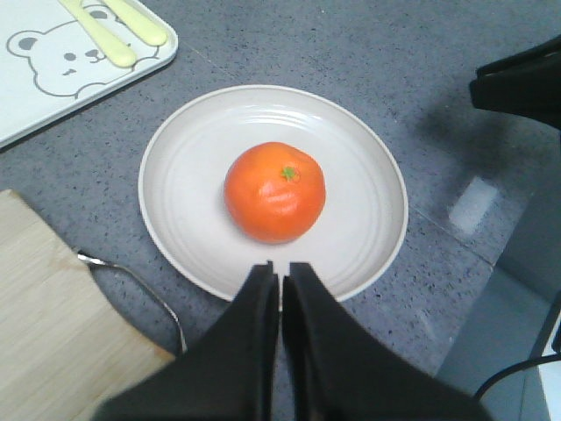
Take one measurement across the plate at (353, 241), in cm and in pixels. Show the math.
True size ≈ 19.6 cm
Edges: (138, 191), (405, 193)
Size in the image = sqrt((405 - 138)^2 + (193 - 191)^2) = 267 px
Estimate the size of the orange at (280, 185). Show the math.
True size ≈ 6.9 cm
Edges: (239, 227), (310, 156)
Size in the image = sqrt((310 - 239)^2 + (227 - 156)^2) = 100 px
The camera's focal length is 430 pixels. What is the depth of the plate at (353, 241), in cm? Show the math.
Distance from the camera = focal length * true size / size in the image = 430 * 19.6 / 267 = 31.6 cm
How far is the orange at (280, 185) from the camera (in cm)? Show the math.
Distance from the camera = focal length * true size / size in the image = 430 * 6.9 / 100 = 29.7 cm
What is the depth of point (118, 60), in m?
0.38
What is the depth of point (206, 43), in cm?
42.7
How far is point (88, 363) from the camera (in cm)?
23.6
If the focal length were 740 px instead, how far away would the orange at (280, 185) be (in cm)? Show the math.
Distance from the camera = focal length * true size / size in the image = 740 * 6.9 / 100 = 51.1 cm
